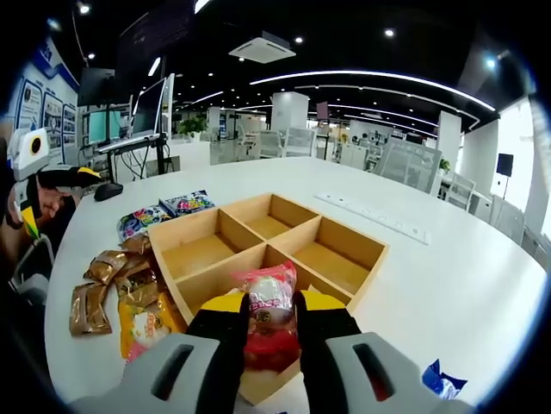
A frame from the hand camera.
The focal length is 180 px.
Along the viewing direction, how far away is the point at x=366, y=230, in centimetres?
About 30.0 centimetres

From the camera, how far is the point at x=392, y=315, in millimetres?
About 137 millimetres

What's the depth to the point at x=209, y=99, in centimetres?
About 477.0 centimetres

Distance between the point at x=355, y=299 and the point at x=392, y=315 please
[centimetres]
About 8.2 centimetres

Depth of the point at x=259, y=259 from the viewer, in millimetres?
About 175 millimetres

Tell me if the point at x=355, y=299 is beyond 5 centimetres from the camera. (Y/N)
Y

